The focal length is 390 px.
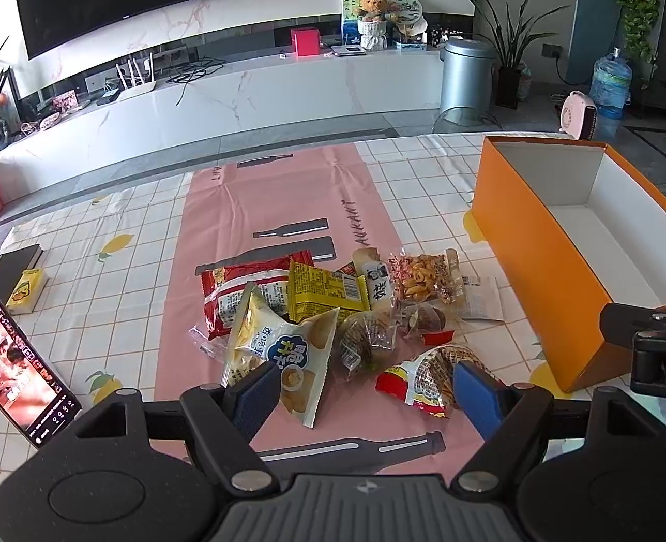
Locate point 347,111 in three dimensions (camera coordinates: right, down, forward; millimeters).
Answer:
(62, -779, 1779)

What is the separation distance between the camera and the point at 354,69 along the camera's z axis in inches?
64.76

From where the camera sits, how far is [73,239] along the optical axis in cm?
54.4

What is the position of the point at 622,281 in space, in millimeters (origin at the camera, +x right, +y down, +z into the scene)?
(373, 12, 398)

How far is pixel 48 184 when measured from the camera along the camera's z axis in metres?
1.618

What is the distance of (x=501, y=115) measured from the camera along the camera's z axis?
1.788 metres

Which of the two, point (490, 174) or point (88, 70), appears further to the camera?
point (88, 70)

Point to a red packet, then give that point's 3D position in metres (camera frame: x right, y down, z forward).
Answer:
[237, 287], at (-0.096, 0.016, 0.379)

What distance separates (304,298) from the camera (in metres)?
0.357

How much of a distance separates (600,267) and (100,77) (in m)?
2.208

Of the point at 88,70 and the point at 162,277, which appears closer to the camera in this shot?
the point at 162,277

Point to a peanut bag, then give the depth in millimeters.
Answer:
[420,275], 385 millimeters

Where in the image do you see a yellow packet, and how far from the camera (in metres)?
(327,291), 0.371 metres

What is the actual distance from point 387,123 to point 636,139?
4.993ft

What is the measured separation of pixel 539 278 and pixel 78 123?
77.70 inches

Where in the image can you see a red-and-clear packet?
[430,379]

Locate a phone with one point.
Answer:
(14,361)

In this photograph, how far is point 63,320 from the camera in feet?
1.378

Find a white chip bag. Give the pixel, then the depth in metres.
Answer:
(288, 350), 0.308 metres

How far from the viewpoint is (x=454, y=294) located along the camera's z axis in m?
0.380

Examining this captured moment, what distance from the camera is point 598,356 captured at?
260mm

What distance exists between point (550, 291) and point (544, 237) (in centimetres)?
5.1

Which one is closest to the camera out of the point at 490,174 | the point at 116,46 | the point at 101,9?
the point at 490,174
